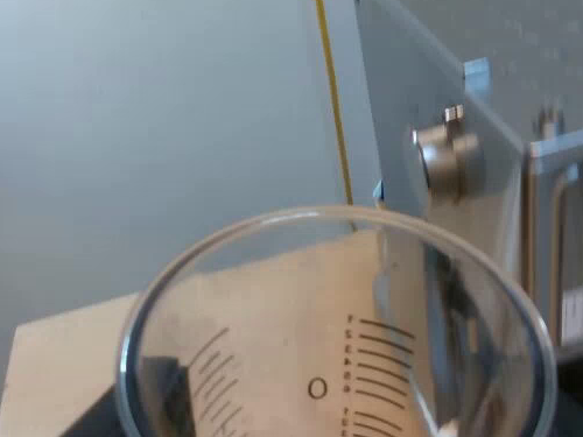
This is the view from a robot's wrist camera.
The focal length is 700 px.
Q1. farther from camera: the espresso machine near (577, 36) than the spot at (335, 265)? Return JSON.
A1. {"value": true}

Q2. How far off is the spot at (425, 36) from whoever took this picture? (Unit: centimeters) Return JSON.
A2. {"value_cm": 30.7}

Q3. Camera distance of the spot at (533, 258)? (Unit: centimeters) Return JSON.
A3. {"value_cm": 24.9}

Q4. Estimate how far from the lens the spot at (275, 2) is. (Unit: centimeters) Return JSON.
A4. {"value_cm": 104.4}

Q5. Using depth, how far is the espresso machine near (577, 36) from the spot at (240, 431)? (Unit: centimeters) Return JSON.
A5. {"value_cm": 22.1}

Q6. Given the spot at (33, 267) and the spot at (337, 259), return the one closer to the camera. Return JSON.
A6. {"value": "spot at (337, 259)"}

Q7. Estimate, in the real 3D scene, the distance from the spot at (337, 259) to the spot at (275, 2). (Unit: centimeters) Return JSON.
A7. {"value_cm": 98.6}

